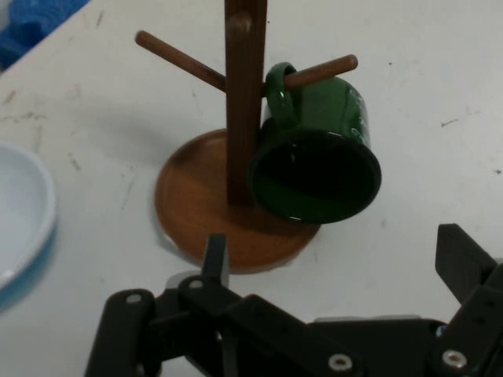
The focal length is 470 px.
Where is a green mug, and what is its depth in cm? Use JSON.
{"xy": [315, 170], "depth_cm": 36.6}
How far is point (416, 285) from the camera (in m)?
0.378
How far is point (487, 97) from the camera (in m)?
0.523
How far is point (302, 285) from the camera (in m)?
0.373
